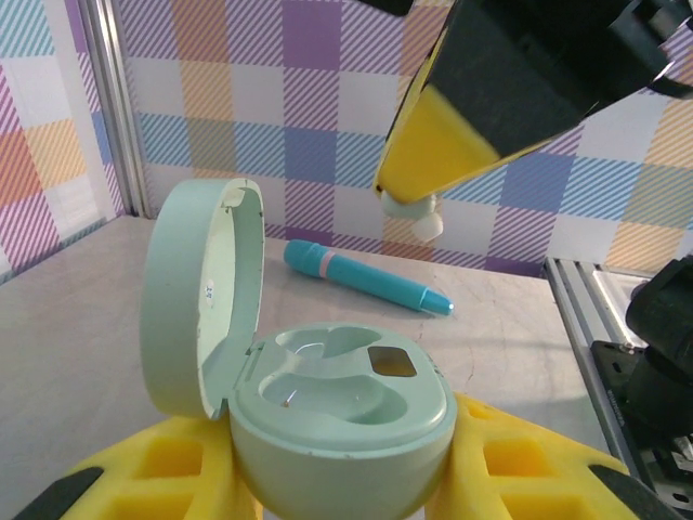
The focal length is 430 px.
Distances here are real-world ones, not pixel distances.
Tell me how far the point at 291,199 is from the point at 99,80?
36.6 cm

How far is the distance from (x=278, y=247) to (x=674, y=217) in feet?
1.915

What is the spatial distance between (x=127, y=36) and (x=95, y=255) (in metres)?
0.356

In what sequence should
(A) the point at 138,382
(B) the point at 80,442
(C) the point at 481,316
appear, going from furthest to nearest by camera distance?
(C) the point at 481,316 → (A) the point at 138,382 → (B) the point at 80,442

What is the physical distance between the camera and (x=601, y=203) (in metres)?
0.623

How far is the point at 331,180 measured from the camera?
27.91 inches

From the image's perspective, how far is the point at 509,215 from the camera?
664 millimetres

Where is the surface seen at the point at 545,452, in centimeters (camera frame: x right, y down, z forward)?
(3.1, 2.9, 6.5)

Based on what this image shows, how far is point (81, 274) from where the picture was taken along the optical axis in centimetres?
57.4

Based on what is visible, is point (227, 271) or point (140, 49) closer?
point (227, 271)

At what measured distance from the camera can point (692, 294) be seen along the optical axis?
0.325 metres

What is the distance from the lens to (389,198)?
0.530 feet

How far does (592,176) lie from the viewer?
0.610m

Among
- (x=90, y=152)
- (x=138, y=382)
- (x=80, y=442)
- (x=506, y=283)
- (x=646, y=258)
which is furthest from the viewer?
(x=90, y=152)

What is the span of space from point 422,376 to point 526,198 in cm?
63.9

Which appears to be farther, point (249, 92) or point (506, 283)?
point (249, 92)

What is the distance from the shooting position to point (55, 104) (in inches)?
24.54

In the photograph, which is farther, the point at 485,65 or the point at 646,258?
the point at 646,258

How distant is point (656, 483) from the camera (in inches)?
13.10

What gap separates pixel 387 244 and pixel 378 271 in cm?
19.3

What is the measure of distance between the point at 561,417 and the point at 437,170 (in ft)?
1.158

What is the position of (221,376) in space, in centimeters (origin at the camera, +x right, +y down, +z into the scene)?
(-2.2, 2.1, 7.9)

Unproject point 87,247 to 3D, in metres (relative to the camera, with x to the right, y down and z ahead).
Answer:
(-0.386, -0.021, 0.643)
